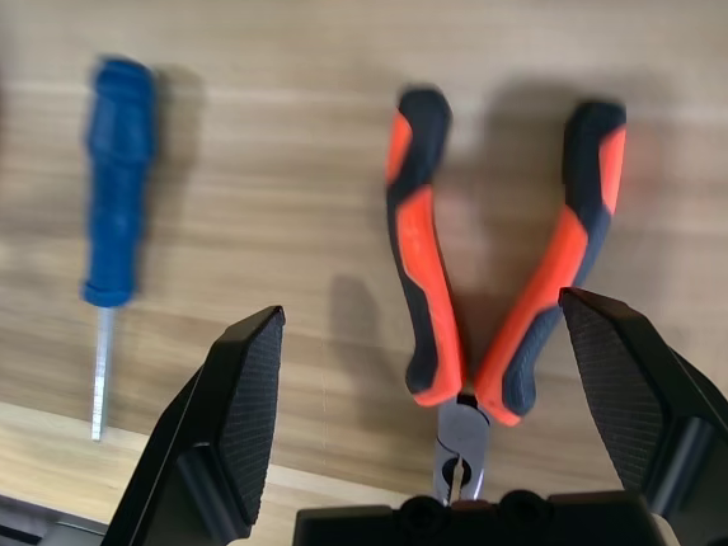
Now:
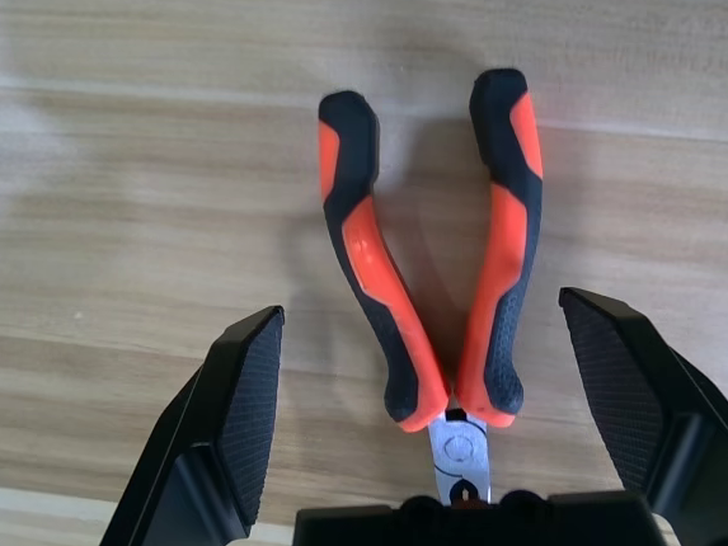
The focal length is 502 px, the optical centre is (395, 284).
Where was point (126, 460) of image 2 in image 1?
[418, 463]
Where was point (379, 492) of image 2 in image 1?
hidden
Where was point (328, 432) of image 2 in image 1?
hidden
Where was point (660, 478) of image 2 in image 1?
on the gripper
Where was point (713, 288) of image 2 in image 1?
out of view
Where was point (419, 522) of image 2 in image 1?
on the gripper
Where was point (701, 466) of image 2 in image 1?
on the gripper
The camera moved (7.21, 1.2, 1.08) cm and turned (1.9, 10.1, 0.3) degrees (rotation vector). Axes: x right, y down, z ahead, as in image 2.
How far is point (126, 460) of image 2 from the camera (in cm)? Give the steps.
Match in image 1: (418, 463)
Lens distortion: small
Without the rotation = (418, 463) rotated by (-1.9, -10.1, -0.3) degrees = (330, 484)
Shift in x = 330 - 126 = 204 px
Pixels from centre = 330 - 395 = -65 px
Depth = (focal length * move right - pixels from centre * move ahead) / shift = (502 * 7.21 - (-65) * 1.08) / 204 = (3619.42 - (-70.2)) / 204 = 3689.62 / 204 = 18.1 cm
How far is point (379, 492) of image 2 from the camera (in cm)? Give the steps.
Match in image 1: hidden, so can't triangulate
Depth by eye: about 16.9 cm
